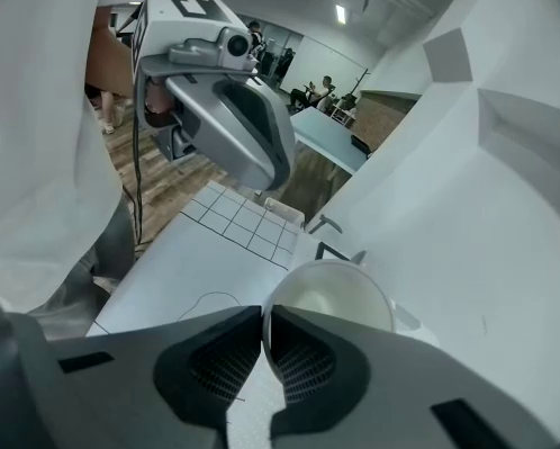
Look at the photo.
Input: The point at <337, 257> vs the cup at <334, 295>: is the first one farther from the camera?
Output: yes
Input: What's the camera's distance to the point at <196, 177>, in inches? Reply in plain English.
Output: From the lens, the point at <196, 177> is about 55.8 inches away.
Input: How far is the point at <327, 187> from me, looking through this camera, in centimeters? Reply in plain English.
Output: From the lens, the point at <327, 187> is about 223.7 centimeters away.
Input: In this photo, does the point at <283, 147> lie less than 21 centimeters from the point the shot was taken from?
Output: yes
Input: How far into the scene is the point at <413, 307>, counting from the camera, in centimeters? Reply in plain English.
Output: The z-distance from the camera to the point at <413, 307> is 44.7 centimeters.
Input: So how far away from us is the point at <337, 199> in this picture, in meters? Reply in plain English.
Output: The depth of the point at <337, 199> is 1.135 meters.
